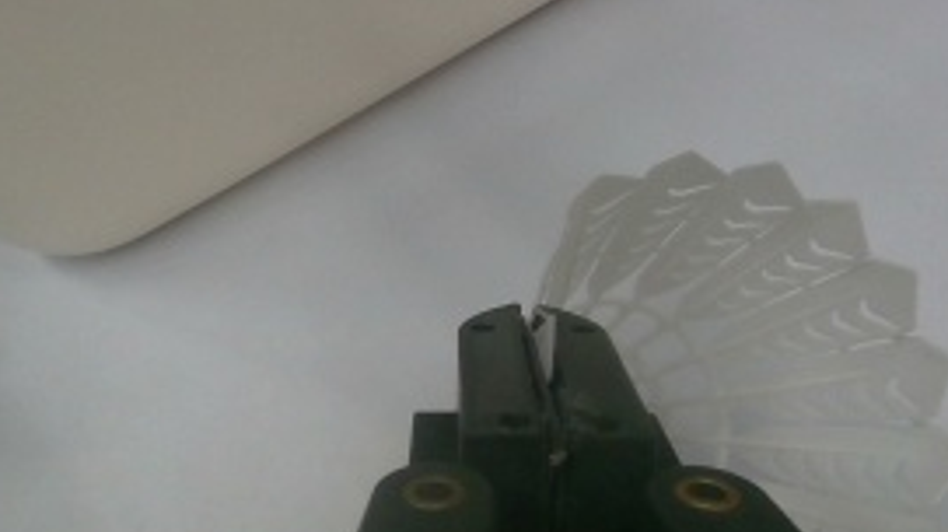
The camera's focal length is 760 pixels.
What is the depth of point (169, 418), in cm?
18.5
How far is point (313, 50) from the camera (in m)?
0.183
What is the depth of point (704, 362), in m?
0.160
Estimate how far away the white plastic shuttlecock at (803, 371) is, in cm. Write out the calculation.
Actual size: about 9.8 cm
Edges: (628, 179), (937, 518)
Apparent size = sqrt((937 - 628)^2 + (518 - 179)^2) = 459 px
Depth = focal length * actual size / apparent size = 760 * 9.8 / 459 = 16.2 cm
